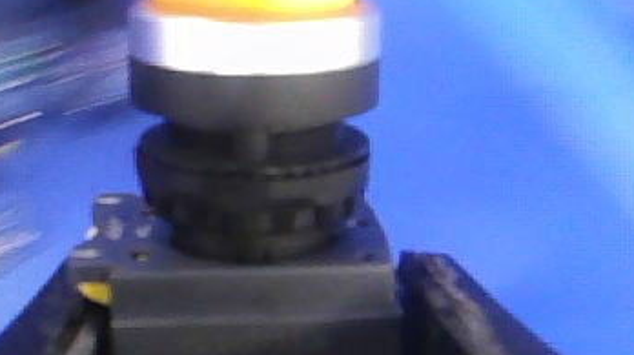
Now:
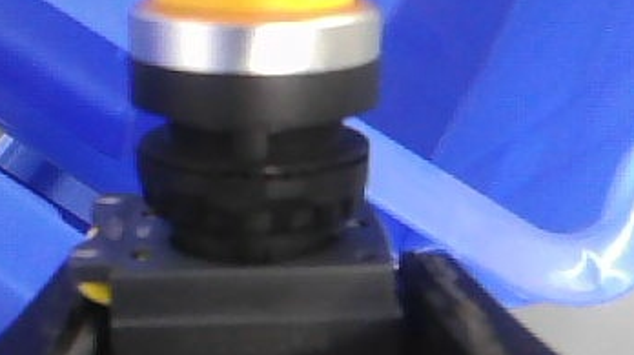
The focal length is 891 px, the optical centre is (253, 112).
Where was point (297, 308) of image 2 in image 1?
moved
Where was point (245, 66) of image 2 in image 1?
moved
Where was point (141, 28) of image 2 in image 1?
moved
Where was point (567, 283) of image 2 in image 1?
out of view
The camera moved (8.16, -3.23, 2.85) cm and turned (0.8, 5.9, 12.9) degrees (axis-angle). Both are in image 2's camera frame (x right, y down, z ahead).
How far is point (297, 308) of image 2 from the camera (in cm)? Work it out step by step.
Same point in image 1: it moved, so can't triangulate
Depth by eye ≈ 9.9 cm
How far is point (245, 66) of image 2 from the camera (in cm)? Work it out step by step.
Same point in image 1: it moved, so can't triangulate
Depth by eye ≈ 9.5 cm
